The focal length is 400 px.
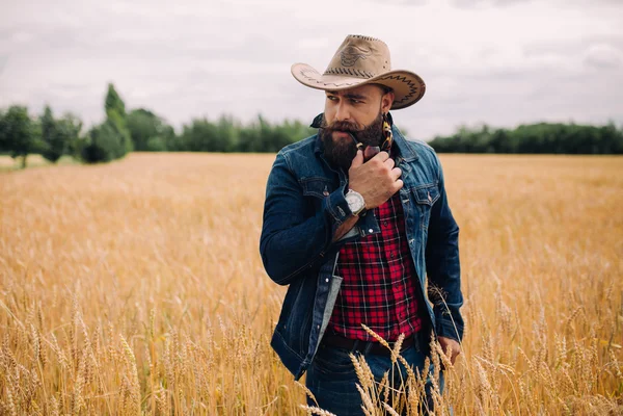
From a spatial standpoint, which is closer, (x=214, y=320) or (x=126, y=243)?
(x=214, y=320)

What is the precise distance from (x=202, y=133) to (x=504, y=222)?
68338 mm

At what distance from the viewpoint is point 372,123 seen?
177 cm

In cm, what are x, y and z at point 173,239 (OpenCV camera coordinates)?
(-197, 45, 575)

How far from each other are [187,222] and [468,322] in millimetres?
5560

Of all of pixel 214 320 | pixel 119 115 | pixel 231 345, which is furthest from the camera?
pixel 119 115

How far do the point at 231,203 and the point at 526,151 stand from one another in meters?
55.5

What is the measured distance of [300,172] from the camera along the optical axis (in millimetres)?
1755

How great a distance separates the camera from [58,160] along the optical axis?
42562mm

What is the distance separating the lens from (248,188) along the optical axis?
11914 millimetres

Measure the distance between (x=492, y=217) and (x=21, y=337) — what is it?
24.4 ft

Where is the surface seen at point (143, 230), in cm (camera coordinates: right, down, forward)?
(-255, 34, 611)

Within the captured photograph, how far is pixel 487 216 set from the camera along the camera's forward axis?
7562 mm

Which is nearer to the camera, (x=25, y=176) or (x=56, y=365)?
(x=56, y=365)

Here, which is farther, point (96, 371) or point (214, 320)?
point (214, 320)

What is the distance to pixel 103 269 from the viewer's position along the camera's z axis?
412 centimetres

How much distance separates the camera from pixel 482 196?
10.7 m

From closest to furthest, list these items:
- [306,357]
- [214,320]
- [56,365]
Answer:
[306,357]
[56,365]
[214,320]

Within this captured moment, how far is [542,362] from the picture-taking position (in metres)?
1.62

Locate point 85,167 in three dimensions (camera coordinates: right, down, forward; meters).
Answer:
(-14.69, -2.60, 26.11)

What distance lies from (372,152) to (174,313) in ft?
7.69

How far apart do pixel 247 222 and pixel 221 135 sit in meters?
65.9

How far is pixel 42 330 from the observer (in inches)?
107
